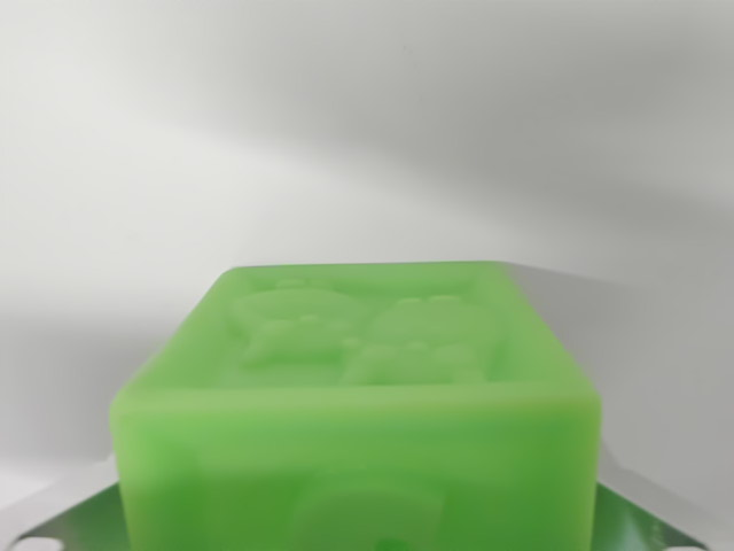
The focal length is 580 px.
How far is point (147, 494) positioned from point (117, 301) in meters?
0.06

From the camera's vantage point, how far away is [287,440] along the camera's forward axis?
66 millimetres

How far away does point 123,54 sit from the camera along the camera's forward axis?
102mm

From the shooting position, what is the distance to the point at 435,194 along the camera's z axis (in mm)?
109

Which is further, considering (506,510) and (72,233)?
(72,233)

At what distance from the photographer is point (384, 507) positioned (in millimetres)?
69

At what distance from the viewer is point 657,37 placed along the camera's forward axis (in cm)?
10.1

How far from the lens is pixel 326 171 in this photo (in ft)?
0.35

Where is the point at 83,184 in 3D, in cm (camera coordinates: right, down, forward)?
(-5.5, -1.7, 10.9)

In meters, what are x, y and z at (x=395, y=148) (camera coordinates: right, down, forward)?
(0.003, -0.024, 0.106)

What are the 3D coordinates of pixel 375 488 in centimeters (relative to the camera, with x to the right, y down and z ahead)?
(0.0, 2.5, 6.9)

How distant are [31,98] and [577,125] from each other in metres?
0.10

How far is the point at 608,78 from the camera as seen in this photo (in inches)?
4.04

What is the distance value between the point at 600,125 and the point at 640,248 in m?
0.03

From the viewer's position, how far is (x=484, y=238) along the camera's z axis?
11.1 cm

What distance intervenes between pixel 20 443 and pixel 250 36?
0.321ft

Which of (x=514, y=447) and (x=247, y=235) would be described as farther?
(x=247, y=235)

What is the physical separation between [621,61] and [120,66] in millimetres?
87

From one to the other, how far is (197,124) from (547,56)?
63 mm

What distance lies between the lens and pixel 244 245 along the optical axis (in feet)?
0.37

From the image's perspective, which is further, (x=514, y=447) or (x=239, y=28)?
(x=239, y=28)
